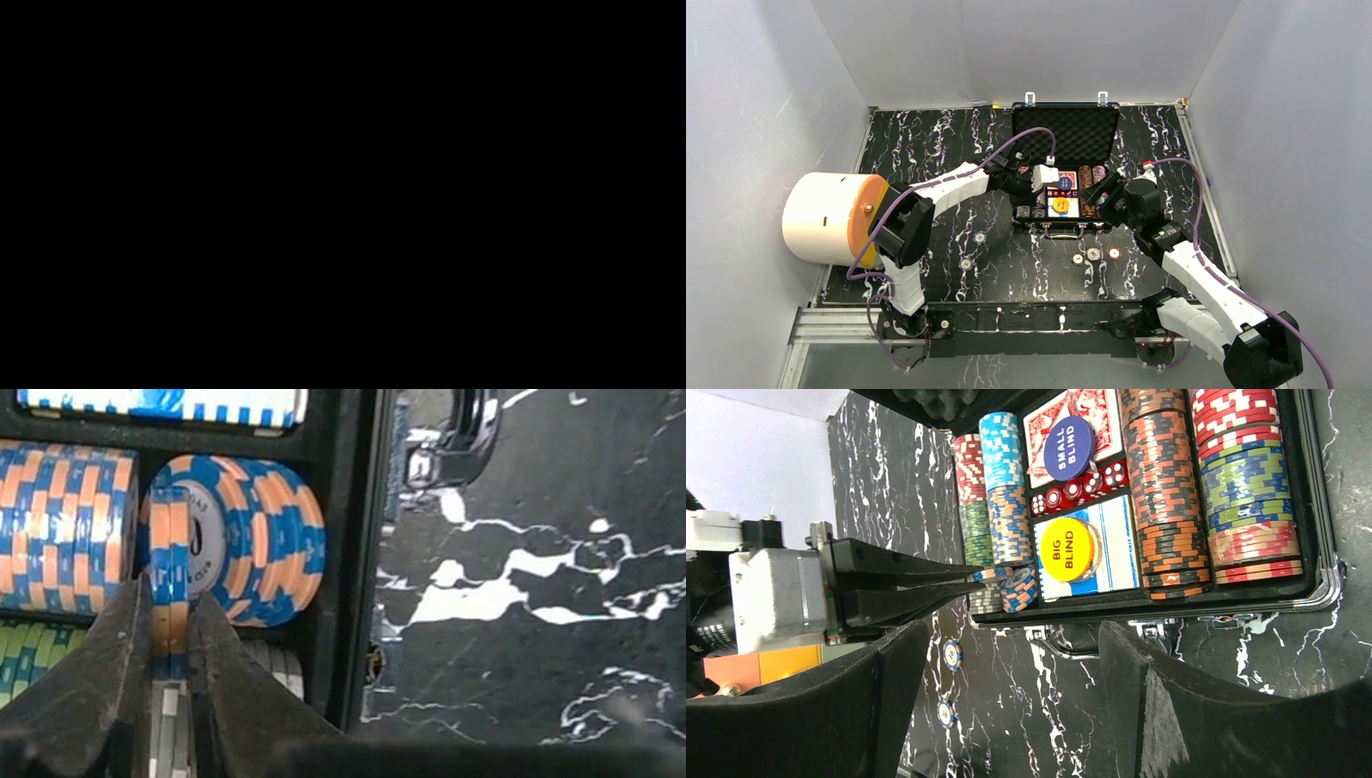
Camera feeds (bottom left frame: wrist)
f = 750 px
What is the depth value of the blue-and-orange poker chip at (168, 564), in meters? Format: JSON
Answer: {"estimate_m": 0.130}
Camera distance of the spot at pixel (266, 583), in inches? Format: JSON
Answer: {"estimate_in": 6.5}
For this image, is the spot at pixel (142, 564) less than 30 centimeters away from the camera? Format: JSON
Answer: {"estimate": true}
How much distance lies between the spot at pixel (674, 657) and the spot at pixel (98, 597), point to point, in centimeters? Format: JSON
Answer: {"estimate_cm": 16.4}
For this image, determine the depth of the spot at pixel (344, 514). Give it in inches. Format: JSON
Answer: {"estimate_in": 6.5}
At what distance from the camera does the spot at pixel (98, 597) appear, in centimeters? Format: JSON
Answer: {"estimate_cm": 15.7}
